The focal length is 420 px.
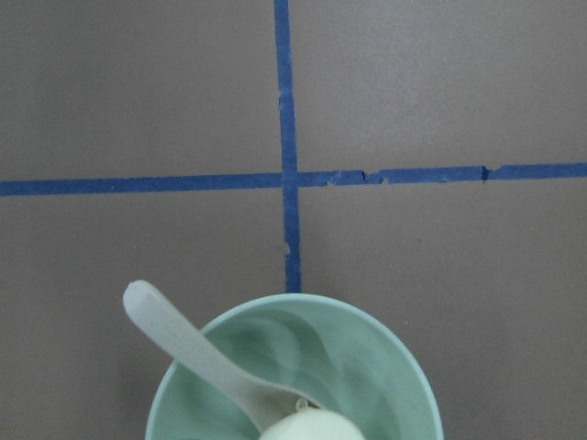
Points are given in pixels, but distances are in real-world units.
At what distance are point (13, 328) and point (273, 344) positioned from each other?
158 millimetres

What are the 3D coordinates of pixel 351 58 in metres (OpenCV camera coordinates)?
(0.039, -0.109, 0.288)

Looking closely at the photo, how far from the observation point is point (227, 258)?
10.28 inches

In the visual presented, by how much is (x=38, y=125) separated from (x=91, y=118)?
0.035 m

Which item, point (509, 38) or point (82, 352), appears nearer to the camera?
point (82, 352)

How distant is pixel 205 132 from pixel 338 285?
0.130m

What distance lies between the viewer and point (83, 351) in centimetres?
25.1

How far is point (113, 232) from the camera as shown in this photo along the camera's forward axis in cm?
26.4

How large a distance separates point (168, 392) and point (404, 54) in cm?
25.2

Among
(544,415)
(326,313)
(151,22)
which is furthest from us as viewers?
(151,22)

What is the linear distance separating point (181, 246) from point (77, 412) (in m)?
0.112

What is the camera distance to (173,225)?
265 millimetres

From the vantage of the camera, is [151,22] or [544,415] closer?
[544,415]

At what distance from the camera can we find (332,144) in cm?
27.6

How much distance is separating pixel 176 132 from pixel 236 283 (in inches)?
4.17

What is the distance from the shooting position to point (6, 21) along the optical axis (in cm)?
29.2

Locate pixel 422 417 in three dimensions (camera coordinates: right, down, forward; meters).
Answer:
(0.061, 0.094, 0.201)

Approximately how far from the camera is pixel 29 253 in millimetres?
261

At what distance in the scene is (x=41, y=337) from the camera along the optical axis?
25.2 centimetres

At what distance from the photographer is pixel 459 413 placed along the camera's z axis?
0.246m

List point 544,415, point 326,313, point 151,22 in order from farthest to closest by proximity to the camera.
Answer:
point 151,22 > point 544,415 > point 326,313

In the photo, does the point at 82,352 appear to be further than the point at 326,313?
Yes

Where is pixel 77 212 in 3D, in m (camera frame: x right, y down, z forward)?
(-0.136, -0.004, 0.266)
